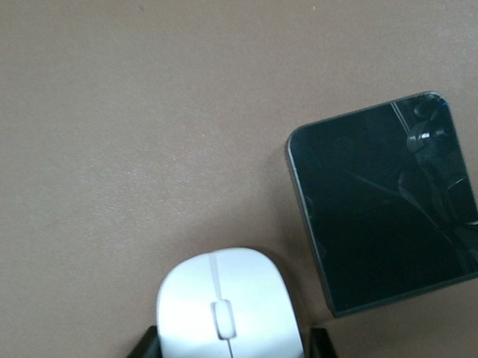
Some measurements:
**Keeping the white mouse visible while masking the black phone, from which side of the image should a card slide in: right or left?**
right

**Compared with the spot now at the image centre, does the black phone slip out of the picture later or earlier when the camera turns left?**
earlier

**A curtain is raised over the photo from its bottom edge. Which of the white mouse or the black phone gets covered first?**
the white mouse

